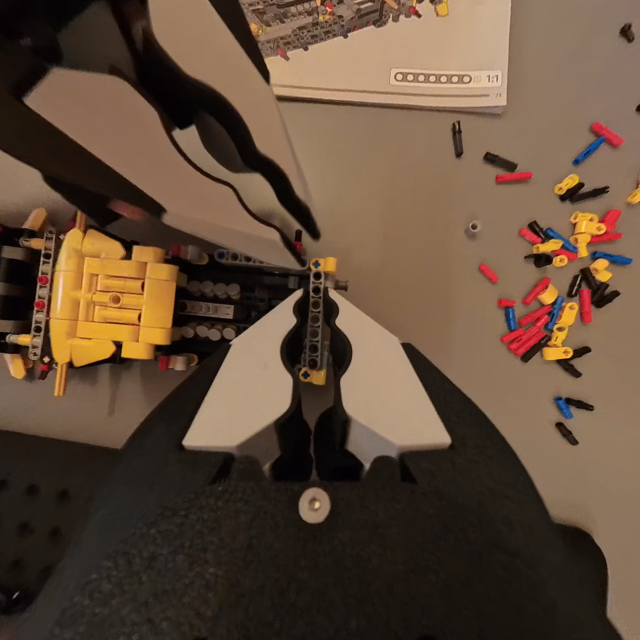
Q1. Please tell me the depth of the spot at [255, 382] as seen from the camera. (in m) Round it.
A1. 0.08 meters

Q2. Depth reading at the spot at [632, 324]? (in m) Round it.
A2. 0.19 meters

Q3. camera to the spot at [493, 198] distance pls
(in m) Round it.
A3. 0.20 meters

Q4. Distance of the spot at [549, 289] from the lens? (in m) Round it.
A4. 0.19 meters

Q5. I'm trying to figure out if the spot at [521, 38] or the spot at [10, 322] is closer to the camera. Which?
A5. the spot at [10, 322]

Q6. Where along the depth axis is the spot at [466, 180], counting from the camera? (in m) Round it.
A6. 0.20 meters

